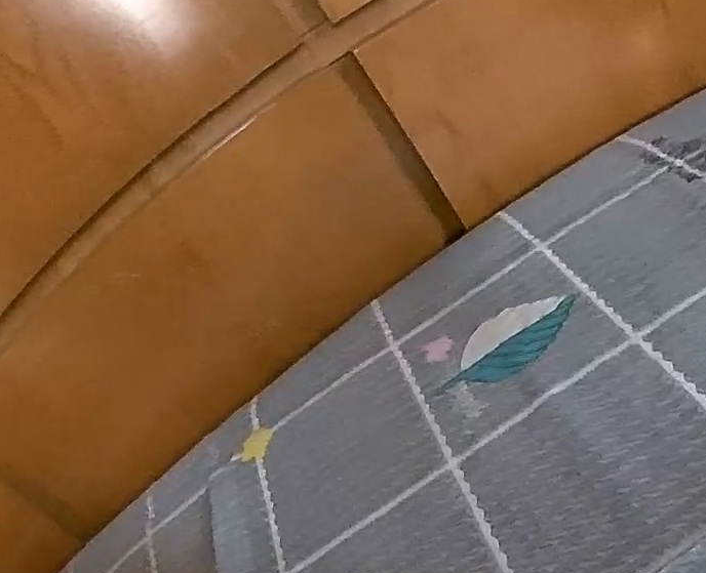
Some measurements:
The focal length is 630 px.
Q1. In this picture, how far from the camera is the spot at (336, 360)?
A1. Looks like 0.41 metres.

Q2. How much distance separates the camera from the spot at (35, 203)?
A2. Roughly 0.39 metres from the viewpoint.

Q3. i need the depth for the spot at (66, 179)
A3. I'd say 0.39 metres.

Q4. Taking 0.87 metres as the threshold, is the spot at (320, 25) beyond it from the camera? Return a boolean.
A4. false

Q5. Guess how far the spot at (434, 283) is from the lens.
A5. It's 0.41 metres away.

